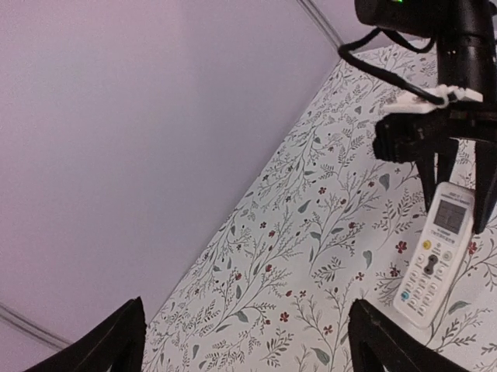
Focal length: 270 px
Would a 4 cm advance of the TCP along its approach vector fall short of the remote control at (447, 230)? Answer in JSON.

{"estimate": true}

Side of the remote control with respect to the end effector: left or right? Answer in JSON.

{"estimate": "right"}

